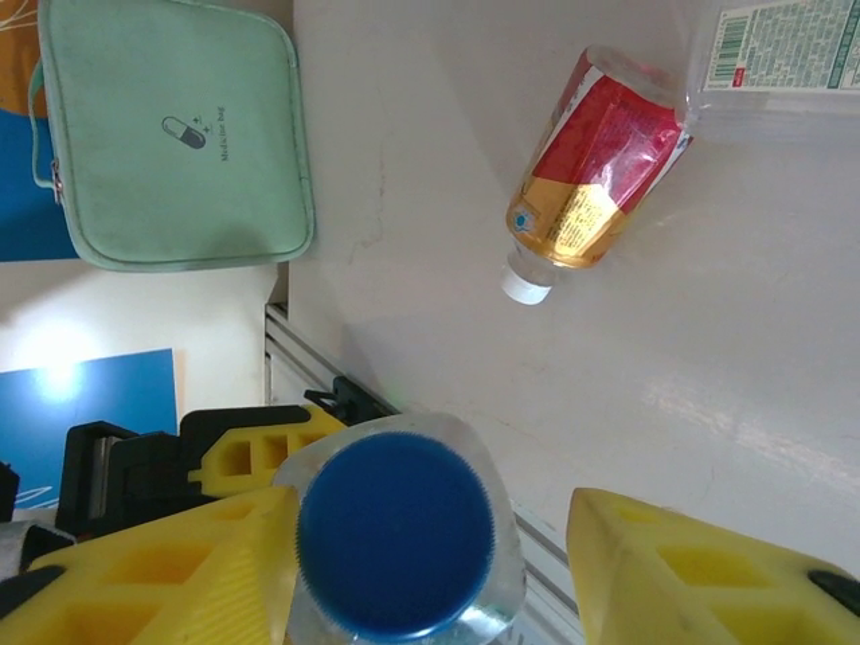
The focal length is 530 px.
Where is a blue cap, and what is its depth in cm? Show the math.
Position in the image: (395, 516)
Edges: (297, 537), (493, 537)
Size in pixels = 493 - 297 = 196 px
True size ≈ 3.0 cm
Distance from the camera = focal length * true size / size in pixels = 530 * 3.0 / 196 = 8.1 cm
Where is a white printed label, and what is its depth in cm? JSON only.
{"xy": [793, 46], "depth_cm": 16.7}
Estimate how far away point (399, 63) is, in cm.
42.9
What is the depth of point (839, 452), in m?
0.22
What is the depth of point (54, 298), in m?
0.58
